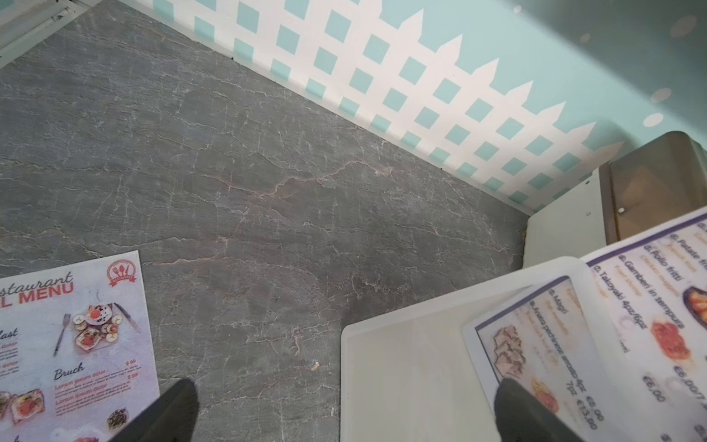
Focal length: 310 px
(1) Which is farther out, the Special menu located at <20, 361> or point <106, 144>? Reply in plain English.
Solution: Point <106, 144>, by depth.
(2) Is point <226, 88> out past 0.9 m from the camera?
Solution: No
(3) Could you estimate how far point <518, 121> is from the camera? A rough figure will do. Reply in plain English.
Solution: Estimated at 0.49 m.
